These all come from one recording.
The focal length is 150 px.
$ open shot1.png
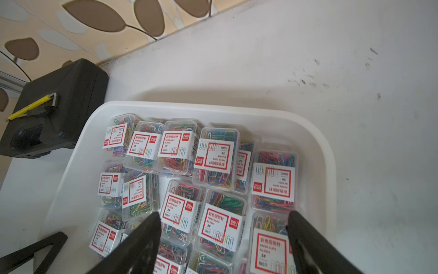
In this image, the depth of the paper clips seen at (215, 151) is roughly 204 mm.
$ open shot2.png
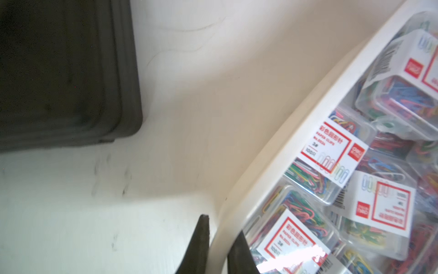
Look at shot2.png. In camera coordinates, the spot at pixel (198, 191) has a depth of 137 mm.
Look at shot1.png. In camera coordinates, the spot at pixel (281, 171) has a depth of 179 mm.
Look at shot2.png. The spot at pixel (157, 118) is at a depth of 136 mm.
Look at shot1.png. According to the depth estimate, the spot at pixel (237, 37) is 307 mm from the camera.
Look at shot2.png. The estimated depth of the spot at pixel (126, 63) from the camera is 103 mm.
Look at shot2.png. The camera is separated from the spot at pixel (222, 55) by 142 mm.
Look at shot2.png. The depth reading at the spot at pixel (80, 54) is 74 mm.
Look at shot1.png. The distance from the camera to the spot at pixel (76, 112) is 342 mm.
